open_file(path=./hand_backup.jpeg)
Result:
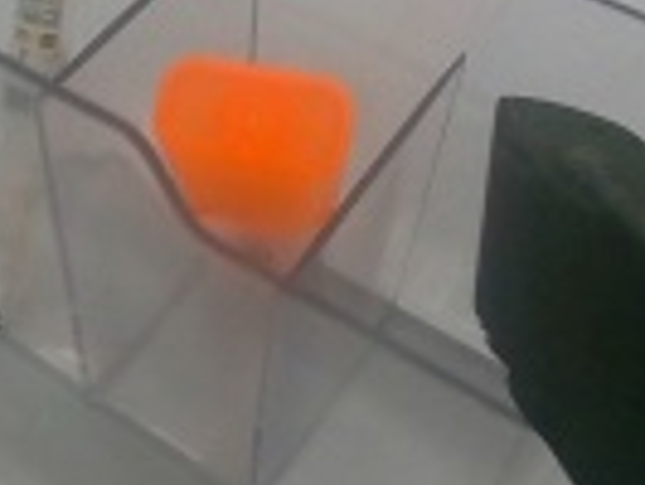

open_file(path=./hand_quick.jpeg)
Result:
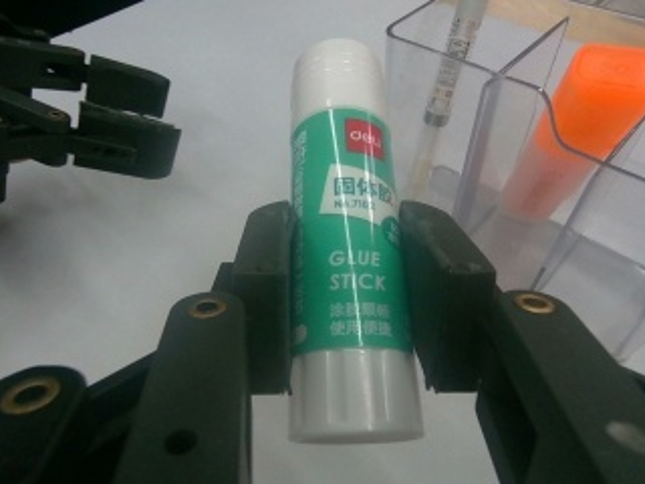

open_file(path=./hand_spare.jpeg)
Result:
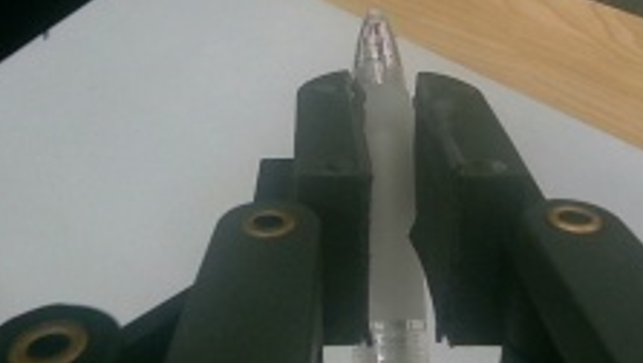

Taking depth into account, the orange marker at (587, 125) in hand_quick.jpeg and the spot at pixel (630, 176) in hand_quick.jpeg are 1.9 cm apart.
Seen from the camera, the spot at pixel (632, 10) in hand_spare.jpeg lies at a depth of 129.1 cm.
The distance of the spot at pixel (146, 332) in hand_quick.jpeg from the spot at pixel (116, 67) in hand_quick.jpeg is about 13.5 cm.
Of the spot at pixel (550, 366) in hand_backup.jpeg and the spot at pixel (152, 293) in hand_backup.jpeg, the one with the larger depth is the spot at pixel (152, 293) in hand_backup.jpeg.
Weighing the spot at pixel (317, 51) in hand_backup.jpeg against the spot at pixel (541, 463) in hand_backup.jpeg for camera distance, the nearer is the spot at pixel (541, 463) in hand_backup.jpeg.
